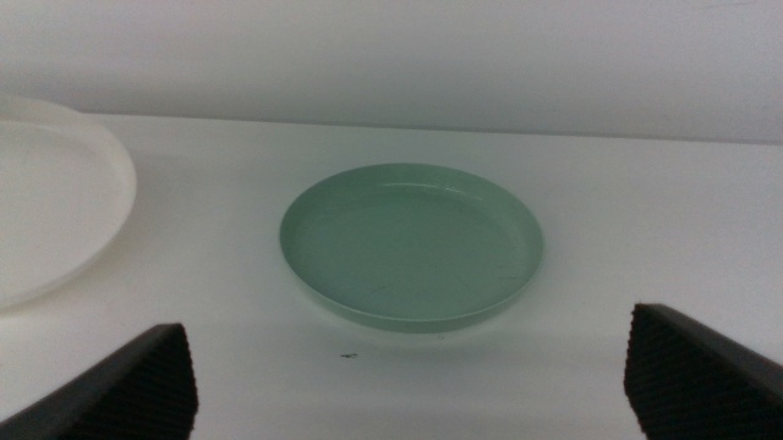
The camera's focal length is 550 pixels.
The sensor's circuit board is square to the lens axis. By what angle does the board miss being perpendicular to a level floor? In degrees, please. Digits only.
35
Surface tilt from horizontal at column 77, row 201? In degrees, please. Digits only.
2
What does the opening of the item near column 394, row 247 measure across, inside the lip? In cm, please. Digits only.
18
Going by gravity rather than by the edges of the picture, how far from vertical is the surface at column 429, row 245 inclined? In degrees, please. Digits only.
89
